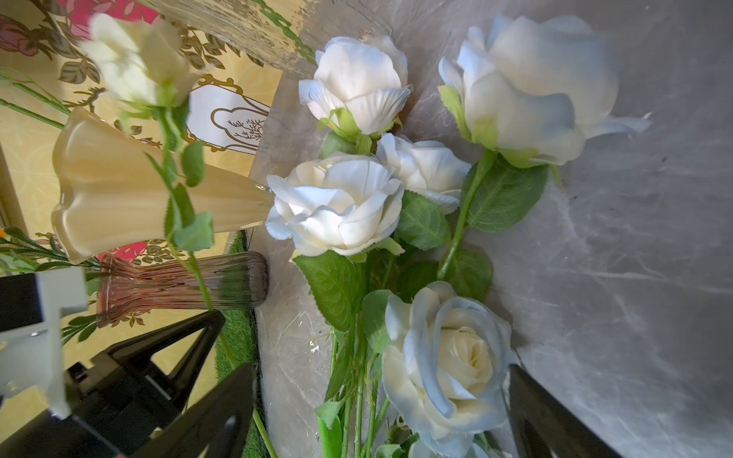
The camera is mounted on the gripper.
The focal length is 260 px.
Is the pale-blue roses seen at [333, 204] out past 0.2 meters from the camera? No.
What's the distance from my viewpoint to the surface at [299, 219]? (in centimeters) 14.4
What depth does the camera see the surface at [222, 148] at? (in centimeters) 57.7
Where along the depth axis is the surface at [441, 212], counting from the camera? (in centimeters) 17.4
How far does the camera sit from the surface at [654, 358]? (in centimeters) 11.4
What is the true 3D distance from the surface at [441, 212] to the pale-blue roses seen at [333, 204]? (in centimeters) 7.4
